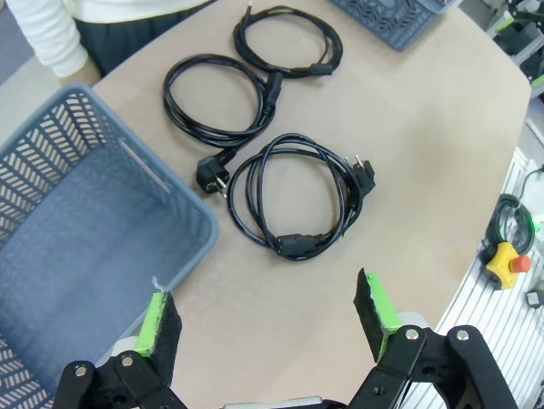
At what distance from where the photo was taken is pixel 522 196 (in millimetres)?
676

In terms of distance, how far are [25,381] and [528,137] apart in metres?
2.25

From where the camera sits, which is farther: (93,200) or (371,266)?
(371,266)

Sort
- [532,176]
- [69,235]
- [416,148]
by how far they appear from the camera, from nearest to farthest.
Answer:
[69,235], [416,148], [532,176]

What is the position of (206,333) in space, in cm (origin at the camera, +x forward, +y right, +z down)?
(35.9, -7.7, 15.0)

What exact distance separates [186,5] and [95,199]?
0.35m

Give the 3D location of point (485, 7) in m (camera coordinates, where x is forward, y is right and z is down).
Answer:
(1.766, 1.579, -1.467)

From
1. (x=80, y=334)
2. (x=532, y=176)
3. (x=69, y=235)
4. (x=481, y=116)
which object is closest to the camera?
(x=80, y=334)

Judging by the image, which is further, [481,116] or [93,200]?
[481,116]

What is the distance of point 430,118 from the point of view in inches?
19.94

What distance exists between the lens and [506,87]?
0.59m

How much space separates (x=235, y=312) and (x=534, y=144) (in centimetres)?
201.9

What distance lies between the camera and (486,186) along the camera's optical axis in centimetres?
49.7

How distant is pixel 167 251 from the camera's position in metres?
0.37

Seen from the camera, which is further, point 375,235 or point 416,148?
point 416,148

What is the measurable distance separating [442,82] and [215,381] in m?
0.62

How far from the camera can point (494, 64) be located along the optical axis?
0.61 meters

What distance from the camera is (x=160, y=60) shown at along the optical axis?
44.2 cm

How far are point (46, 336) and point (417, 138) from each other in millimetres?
601

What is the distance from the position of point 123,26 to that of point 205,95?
21.0 centimetres

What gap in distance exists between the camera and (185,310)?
362 millimetres

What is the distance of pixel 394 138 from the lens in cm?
47.9

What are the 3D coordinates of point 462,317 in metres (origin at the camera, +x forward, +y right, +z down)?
(0.577, 0.395, 0.233)
